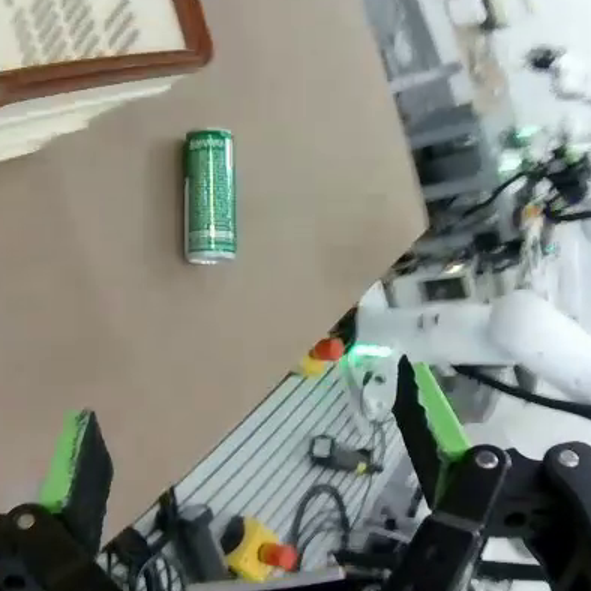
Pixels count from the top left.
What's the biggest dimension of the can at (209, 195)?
13.3 cm
